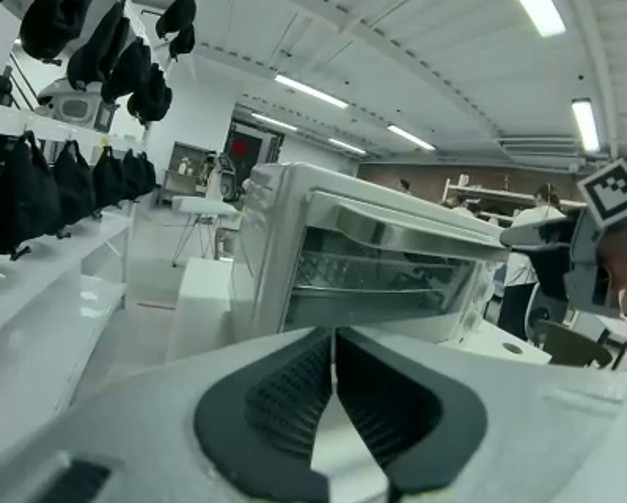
Next: the oven near (363, 255) or the spot at pixel (318, 91), which is closer to the camera? Format: JSON Answer: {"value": "oven near (363, 255)"}
Which has more distance from the camera: the spot at pixel (404, 151) or the spot at pixel (536, 139)? Format: JSON Answer: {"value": "spot at pixel (404, 151)"}
is the spot at pixel (351, 291) more distant from the lens than the spot at pixel (344, 137)
Format: JSON Answer: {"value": false}
Depth check: which is nearer the camera, the spot at pixel (337, 162) or the spot at pixel (454, 275)? Format: JSON Answer: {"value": "spot at pixel (454, 275)"}
how far between the spot at pixel (351, 291) and the spot at pixel (536, 139)
[feet] Format: JSON Answer: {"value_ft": 14.9}
